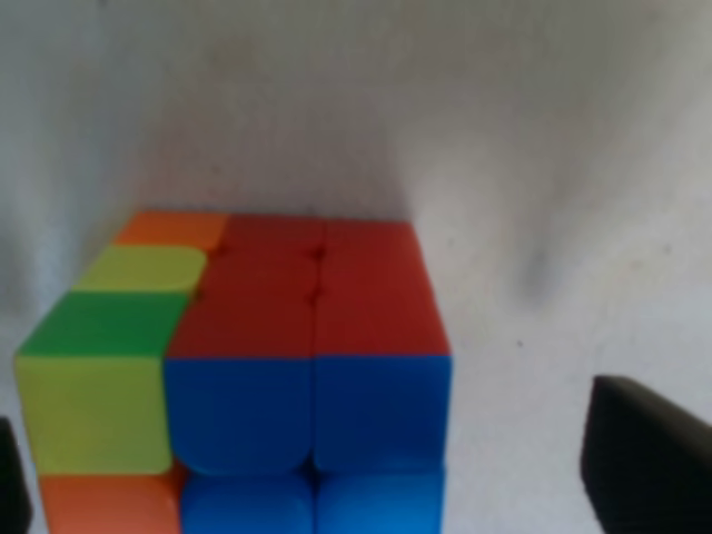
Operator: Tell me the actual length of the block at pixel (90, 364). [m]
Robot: It comes to about 0.027 meters.
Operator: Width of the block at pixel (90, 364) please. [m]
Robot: The block at pixel (90, 364): about 0.019 meters.
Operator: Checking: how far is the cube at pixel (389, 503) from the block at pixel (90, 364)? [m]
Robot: About 0.047 meters.
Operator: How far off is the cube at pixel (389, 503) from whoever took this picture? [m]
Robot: 0.103 meters.
